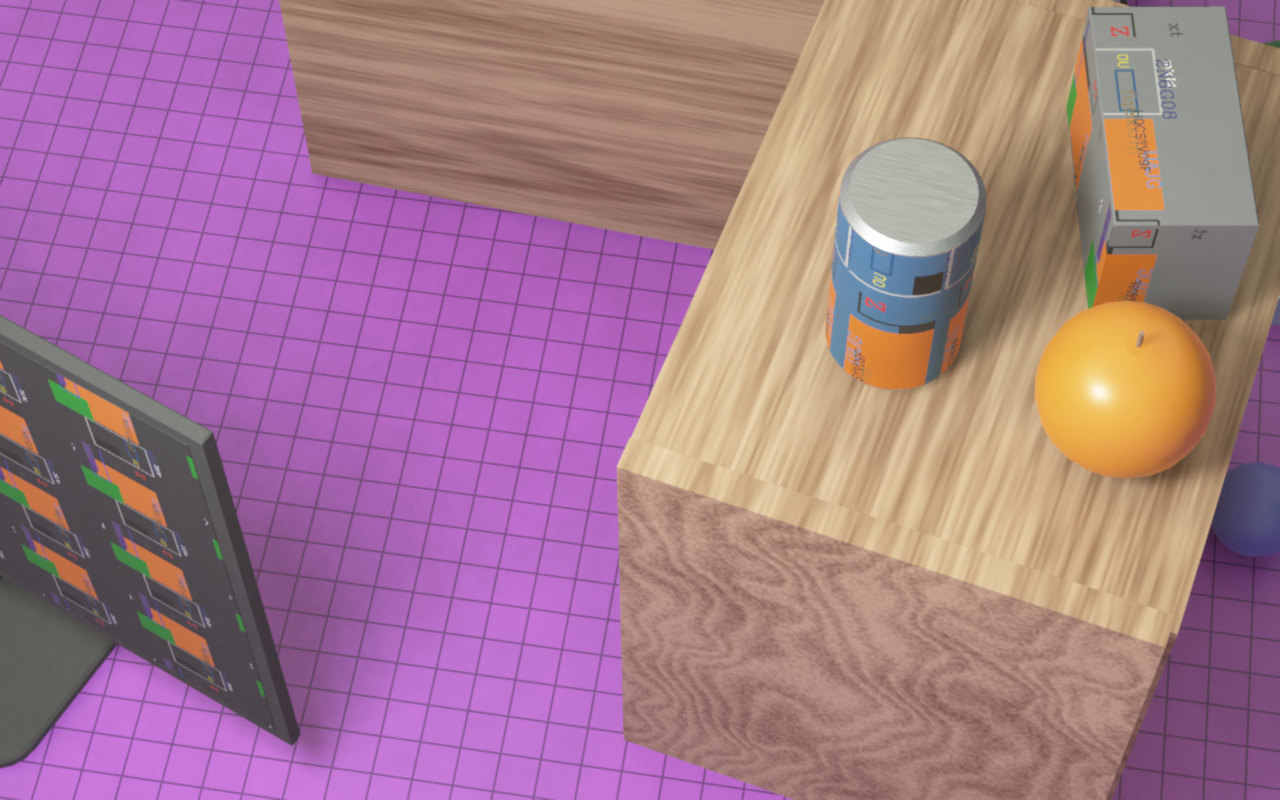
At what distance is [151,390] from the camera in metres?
1.610

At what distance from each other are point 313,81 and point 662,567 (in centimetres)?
48.3

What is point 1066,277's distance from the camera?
1.268 meters

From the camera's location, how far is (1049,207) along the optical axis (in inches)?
50.78

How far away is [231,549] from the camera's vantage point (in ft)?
3.942

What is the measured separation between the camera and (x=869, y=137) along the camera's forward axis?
4.308 ft

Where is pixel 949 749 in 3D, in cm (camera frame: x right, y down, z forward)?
(16.2, 18.3, 133.3)

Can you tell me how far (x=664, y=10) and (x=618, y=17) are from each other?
3.1cm

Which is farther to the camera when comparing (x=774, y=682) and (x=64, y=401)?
(x=774, y=682)

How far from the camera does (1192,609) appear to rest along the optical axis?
60.10 inches

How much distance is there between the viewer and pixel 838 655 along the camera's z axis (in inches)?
50.80

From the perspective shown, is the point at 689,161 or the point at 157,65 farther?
the point at 157,65

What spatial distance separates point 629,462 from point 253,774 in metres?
0.388

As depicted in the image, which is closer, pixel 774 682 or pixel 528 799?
pixel 774 682

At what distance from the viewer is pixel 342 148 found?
1.661 metres

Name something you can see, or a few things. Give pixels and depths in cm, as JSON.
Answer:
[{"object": "box", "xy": [1161, 160], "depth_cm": 120.3}, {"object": "ball", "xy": [1249, 510], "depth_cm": 150.3}]

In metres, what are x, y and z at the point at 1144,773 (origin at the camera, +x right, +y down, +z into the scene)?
(0.291, 0.215, 1.472)

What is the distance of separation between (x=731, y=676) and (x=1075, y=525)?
242 mm
